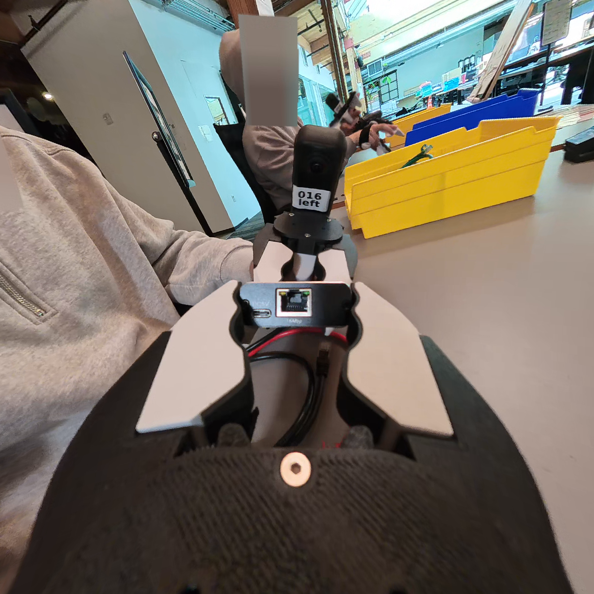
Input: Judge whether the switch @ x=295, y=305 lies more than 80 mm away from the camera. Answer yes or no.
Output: Yes
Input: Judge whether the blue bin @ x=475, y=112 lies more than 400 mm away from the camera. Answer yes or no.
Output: Yes
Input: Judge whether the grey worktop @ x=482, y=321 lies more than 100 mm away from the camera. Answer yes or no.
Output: Yes
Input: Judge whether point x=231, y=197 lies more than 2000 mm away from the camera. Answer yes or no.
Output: Yes
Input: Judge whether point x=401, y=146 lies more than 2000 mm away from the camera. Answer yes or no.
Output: No
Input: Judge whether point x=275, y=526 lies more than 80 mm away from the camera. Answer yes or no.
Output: No
